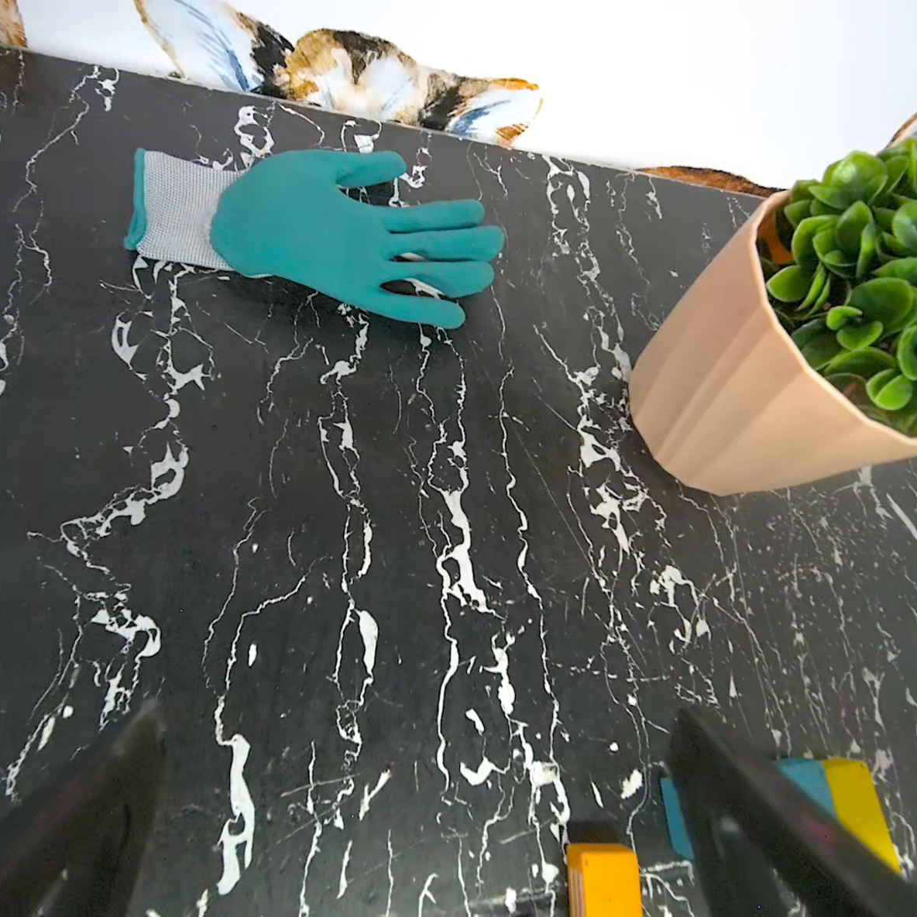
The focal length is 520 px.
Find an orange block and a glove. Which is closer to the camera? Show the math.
Orange block: at (603, 863), depth: about 23.0 cm
Glove: at (293, 228), depth: about 30.0 cm
Comparison: 23.0 < 30.0
Closer: orange block
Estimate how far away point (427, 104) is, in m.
0.415
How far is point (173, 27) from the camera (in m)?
0.357
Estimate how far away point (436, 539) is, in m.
0.281
